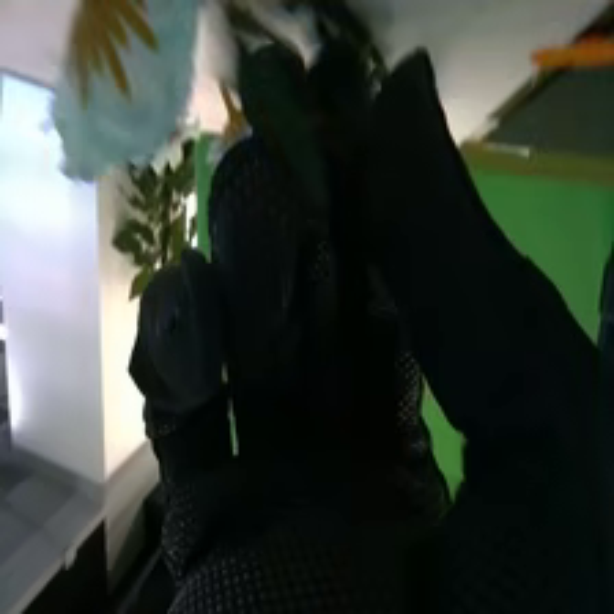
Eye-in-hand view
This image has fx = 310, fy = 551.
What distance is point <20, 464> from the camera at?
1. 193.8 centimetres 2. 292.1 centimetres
2.
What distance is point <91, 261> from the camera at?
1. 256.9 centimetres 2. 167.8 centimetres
1.
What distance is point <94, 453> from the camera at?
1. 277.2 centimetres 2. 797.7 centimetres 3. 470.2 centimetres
1.
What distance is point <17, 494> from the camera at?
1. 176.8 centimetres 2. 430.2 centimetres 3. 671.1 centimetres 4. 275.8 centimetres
4.
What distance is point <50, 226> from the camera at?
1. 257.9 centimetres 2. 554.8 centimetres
1.
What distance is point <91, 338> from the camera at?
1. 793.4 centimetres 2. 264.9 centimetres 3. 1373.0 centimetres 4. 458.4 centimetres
2.
